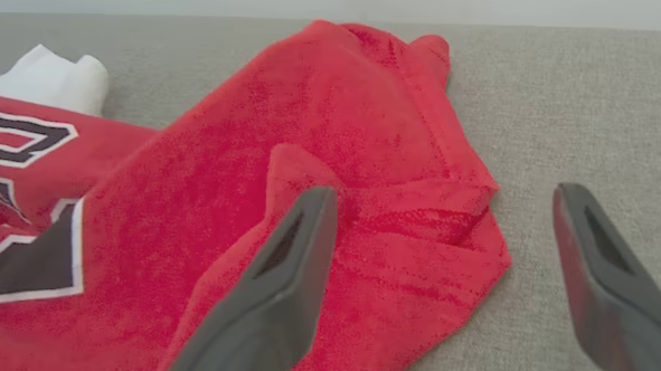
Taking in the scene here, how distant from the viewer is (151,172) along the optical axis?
0.205 metres

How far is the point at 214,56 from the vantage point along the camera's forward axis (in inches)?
14.68

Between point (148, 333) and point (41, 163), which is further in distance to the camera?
point (41, 163)

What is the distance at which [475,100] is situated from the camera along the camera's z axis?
271 millimetres

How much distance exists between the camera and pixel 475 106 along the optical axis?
0.266 meters

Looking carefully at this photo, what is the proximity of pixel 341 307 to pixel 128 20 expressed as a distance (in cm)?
37.1

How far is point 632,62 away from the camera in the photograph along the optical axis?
278 millimetres

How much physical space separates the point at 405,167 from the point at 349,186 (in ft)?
0.075

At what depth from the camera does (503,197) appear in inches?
8.38

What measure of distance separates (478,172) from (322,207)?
0.125 meters

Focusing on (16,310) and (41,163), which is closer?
(16,310)

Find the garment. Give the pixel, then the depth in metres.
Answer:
[26, 268], 0.198 metres

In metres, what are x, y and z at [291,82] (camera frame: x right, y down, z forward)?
(-0.014, -0.042, 0.230)

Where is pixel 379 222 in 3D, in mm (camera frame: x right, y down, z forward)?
(18, 14, 202)

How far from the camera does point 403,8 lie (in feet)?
1.744

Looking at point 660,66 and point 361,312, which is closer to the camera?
point 361,312

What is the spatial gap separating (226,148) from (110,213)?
0.143ft

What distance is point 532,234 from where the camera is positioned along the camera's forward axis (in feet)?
0.635
